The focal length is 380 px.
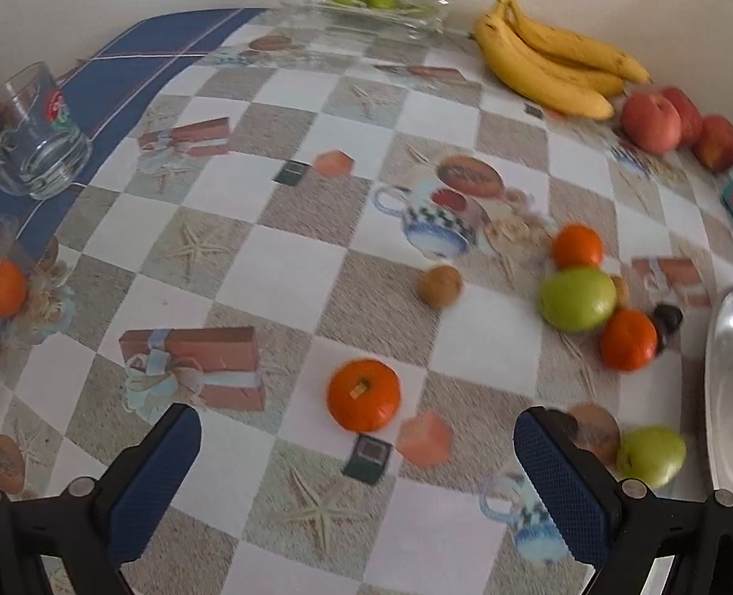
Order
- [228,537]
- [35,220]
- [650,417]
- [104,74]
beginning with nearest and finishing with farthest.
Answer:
[228,537] < [650,417] < [35,220] < [104,74]

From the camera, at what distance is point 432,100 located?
30.5 centimetres

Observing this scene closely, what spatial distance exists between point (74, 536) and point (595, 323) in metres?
0.244

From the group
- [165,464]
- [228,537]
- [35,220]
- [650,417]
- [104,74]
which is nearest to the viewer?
[165,464]

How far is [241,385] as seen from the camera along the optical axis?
19.5 cm

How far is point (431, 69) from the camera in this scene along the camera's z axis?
1.108ft

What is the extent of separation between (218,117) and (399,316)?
0.238 metres

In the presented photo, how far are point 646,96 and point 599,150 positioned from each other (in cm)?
10.5

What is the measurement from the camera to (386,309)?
0.219 meters

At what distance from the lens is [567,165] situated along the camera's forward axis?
10.98 inches

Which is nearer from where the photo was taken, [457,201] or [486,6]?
[457,201]

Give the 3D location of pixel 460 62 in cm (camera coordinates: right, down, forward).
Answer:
(10.6, -26.0, 35.2)

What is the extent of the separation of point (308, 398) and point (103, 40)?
797 millimetres

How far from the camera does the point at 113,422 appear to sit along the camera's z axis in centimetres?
17.9

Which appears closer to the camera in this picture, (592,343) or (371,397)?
(371,397)

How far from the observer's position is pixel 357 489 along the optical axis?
0.174 meters

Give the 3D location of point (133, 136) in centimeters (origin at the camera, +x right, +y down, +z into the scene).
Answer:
(-21.8, -15.2, 28.3)

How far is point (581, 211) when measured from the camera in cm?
25.9

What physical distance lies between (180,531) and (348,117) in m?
0.319

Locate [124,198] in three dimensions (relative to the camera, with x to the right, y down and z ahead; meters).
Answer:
(-0.193, -0.079, 0.251)

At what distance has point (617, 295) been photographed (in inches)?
8.11

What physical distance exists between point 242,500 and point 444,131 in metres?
0.299

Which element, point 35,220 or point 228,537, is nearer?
point 228,537
